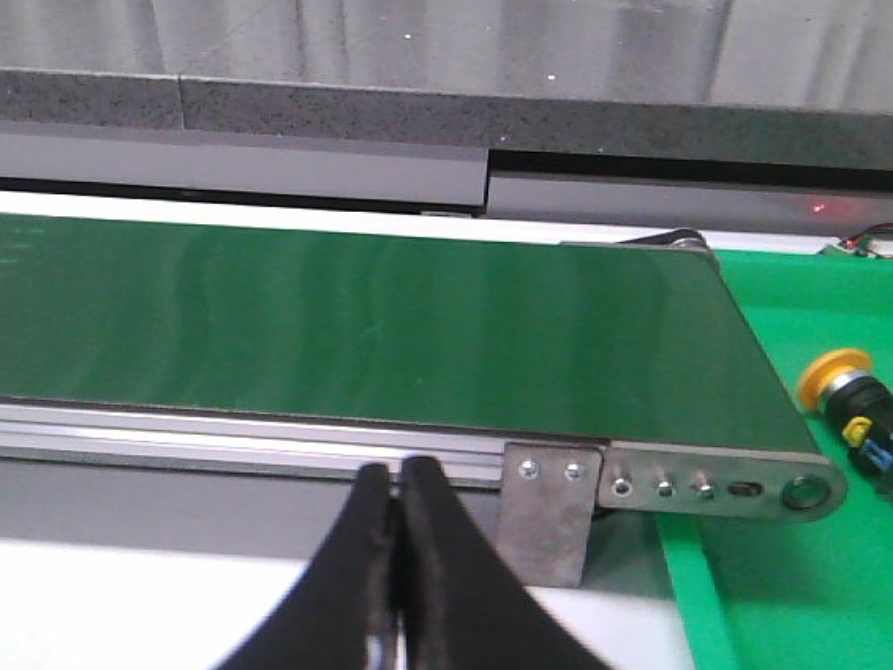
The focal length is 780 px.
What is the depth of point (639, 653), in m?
0.278
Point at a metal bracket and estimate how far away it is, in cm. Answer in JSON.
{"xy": [550, 482], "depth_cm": 27.4}
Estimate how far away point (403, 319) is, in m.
0.331
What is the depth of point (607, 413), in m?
0.281
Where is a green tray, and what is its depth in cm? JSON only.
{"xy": [794, 610], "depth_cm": 28.9}
